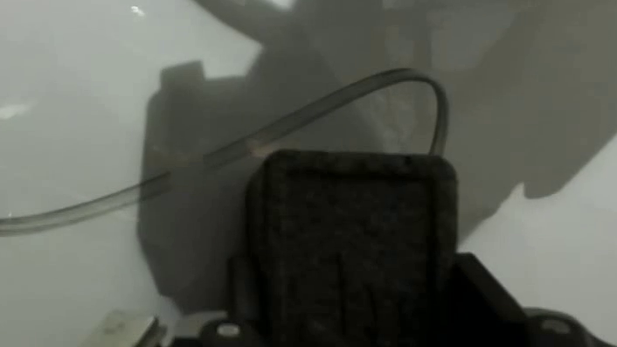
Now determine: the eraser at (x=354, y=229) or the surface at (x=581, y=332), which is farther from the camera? the eraser at (x=354, y=229)
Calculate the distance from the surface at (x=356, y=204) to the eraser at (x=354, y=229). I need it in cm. roughly 0.7 cm
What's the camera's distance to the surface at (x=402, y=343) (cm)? roughly 15.6 cm
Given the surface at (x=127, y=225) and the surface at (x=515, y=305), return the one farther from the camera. the surface at (x=127, y=225)
